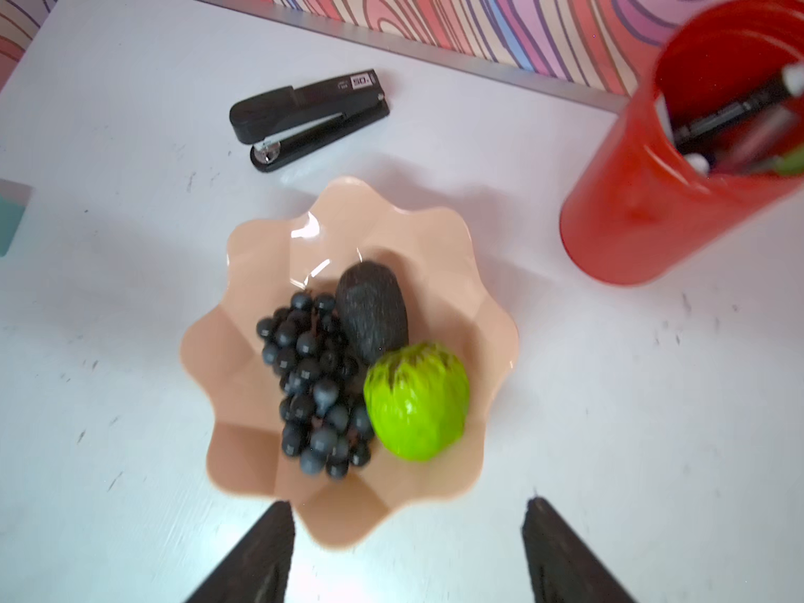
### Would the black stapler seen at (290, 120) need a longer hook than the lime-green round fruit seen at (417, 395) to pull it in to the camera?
yes

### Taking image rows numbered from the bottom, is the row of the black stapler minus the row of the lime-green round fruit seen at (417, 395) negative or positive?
positive

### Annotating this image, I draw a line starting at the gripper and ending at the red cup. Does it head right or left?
right

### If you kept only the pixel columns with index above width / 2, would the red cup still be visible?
yes

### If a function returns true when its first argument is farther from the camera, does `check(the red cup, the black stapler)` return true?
no

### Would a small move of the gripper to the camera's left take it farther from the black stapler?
no

